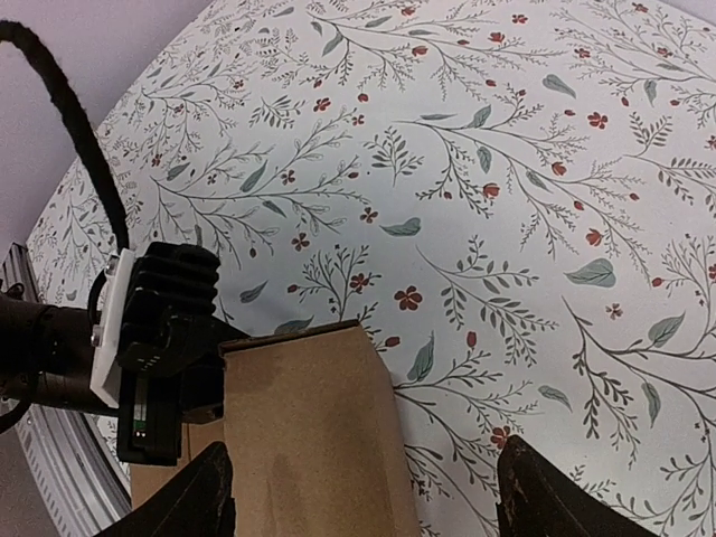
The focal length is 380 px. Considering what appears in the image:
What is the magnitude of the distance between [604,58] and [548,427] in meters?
0.302

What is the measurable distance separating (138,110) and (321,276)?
410 millimetres

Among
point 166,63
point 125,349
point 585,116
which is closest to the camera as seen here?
point 125,349

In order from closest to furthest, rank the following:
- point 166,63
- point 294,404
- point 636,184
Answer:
point 294,404 → point 636,184 → point 166,63

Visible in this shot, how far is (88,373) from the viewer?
14.6 cm

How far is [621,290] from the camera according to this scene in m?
0.199

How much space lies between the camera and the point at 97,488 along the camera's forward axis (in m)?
0.268

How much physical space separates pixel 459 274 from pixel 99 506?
1.294 ft

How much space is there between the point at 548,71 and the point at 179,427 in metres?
0.356

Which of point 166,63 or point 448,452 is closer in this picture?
point 448,452

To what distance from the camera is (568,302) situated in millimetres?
209

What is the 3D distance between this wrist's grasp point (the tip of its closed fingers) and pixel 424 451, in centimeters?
13.4

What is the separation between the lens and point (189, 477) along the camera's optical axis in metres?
0.071

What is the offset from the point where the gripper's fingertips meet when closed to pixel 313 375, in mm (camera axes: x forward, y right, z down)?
(45, -18, -12)

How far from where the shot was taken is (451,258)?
0.242m

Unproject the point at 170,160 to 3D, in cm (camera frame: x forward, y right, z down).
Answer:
(37.4, -20.8, -11.6)

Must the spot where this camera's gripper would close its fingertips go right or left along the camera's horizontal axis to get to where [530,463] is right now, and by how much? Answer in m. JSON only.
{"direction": "right", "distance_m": 0.038}

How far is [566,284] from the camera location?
213 mm

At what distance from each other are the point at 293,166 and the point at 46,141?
1.607 ft

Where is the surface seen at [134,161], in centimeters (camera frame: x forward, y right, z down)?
(40.1, -27.6, -12.9)

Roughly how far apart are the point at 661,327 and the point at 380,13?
39.0 cm

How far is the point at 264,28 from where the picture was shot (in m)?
0.412

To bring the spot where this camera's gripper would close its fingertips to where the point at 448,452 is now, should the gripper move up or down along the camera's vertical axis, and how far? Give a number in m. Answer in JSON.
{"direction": "down", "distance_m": 0.057}

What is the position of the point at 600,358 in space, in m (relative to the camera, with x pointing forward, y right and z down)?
(0.192, 0.143, 0.055)

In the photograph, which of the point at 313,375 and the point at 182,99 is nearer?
the point at 313,375

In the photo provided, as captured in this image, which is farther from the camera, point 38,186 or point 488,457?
point 38,186

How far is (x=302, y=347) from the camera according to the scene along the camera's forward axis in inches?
5.67
